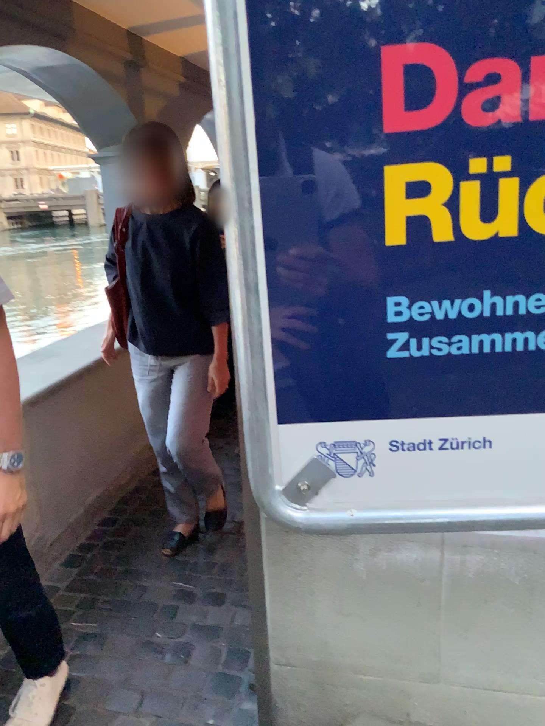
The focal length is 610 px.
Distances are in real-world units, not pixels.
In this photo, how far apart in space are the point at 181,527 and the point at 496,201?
83.9 inches

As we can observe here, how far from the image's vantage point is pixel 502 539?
3.92 ft

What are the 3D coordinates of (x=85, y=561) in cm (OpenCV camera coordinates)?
(-74, 82, 240)

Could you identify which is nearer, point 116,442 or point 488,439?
point 488,439

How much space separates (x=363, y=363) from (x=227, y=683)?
1.53 meters

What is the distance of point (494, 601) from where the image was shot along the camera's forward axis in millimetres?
1234

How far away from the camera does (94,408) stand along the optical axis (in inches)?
104

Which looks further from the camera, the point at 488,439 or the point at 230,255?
the point at 230,255

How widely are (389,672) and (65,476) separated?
1.56m

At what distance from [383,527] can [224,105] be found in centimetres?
46

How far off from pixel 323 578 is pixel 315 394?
0.84 meters

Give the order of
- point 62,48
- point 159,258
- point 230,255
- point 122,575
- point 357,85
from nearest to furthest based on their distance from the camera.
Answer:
point 357,85 < point 230,255 < point 159,258 < point 122,575 < point 62,48

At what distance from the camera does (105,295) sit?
7.82 ft

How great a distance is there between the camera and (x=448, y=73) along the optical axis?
51 cm

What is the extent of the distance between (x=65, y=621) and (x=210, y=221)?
4.68ft

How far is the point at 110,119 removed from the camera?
3160 millimetres

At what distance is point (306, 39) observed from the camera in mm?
513

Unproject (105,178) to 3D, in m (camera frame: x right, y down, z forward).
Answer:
(-0.95, -1.01, 3.47)

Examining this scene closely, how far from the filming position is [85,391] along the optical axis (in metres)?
2.57

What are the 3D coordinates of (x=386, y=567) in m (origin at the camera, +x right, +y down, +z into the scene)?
(0.24, 0.44, 1.27)

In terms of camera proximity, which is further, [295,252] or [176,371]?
[176,371]

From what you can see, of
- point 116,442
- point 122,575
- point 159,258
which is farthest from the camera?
point 116,442

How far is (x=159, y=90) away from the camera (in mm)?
3270
